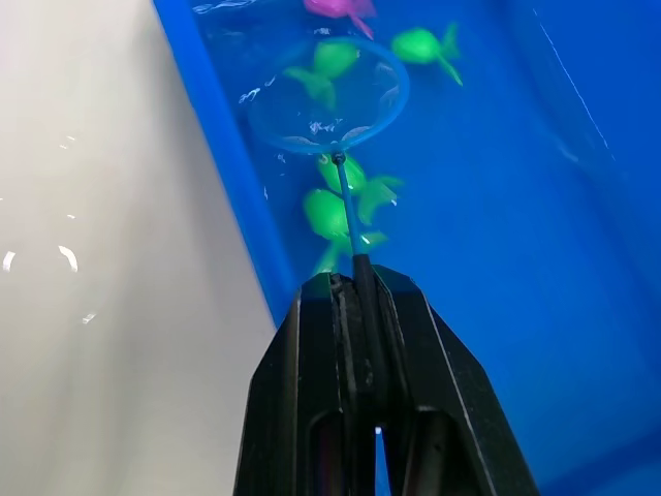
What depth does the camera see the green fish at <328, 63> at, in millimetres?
I'd say 178 millimetres.
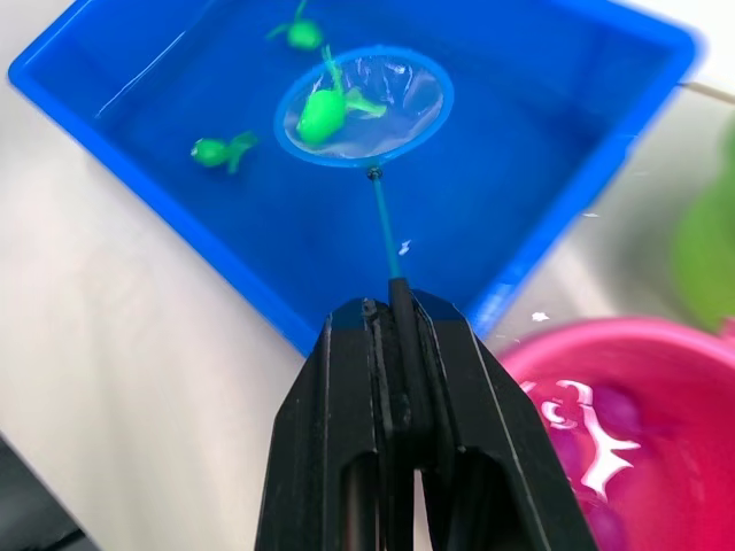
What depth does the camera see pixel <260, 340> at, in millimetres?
I'd say 244 millimetres.
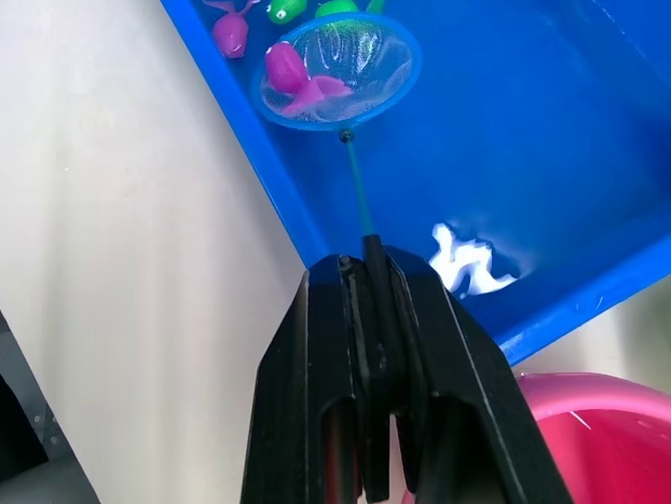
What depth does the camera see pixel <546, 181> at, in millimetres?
I'd say 194 millimetres.
